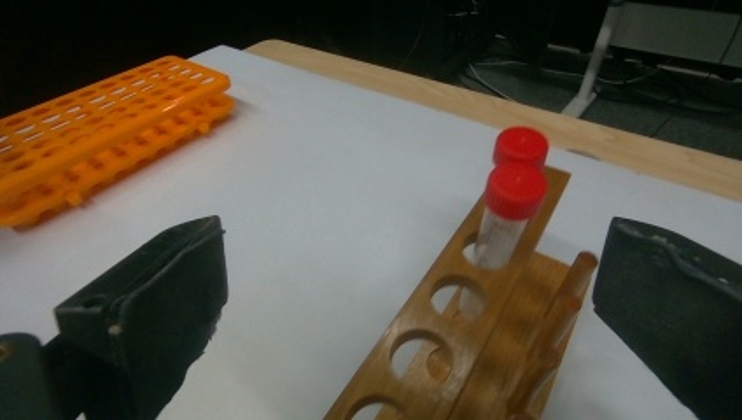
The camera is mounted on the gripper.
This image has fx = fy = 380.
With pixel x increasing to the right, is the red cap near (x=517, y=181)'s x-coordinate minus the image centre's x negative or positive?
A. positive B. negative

A

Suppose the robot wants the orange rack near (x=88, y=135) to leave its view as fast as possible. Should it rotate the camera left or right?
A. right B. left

A

